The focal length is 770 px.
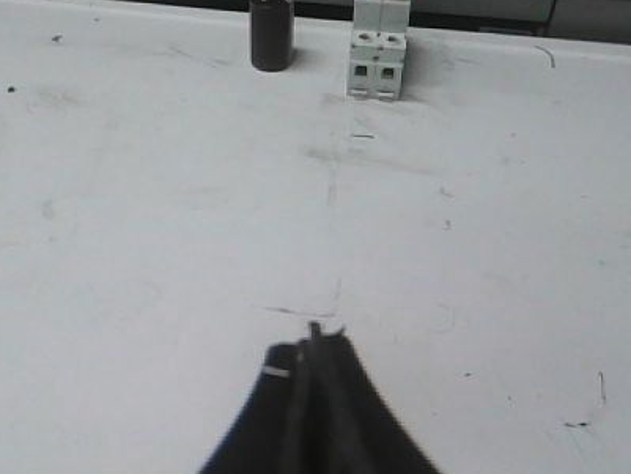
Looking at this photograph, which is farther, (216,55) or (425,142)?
(216,55)

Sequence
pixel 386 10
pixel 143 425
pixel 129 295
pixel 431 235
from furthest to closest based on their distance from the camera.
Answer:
1. pixel 386 10
2. pixel 431 235
3. pixel 129 295
4. pixel 143 425

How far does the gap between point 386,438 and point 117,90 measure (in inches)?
18.20

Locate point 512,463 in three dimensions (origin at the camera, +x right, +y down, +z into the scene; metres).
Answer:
(0.084, 0.096, 0.341)

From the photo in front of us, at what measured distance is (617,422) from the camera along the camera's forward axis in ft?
1.17

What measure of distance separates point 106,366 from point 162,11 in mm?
315

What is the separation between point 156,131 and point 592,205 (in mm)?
266

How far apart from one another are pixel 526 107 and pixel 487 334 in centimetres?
19.2

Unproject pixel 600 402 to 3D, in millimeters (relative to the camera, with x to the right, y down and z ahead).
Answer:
(130, 75, 364)

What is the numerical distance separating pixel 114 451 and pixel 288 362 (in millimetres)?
255

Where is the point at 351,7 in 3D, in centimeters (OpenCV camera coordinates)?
(2.8, -17.5, 58.3)

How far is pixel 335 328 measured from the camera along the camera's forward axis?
0.39 m

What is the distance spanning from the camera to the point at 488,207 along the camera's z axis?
448 millimetres

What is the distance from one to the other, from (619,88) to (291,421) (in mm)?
505

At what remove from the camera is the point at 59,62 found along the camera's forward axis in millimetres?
528

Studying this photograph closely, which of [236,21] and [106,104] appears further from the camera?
[236,21]

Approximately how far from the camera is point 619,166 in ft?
1.57

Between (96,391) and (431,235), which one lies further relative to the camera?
(431,235)

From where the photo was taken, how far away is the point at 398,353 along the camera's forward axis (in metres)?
0.38

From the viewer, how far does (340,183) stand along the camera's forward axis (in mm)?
457

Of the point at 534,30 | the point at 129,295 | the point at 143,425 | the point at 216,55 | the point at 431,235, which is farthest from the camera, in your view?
the point at 534,30

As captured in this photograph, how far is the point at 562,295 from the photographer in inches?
15.98

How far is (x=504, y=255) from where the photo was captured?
16.65 inches
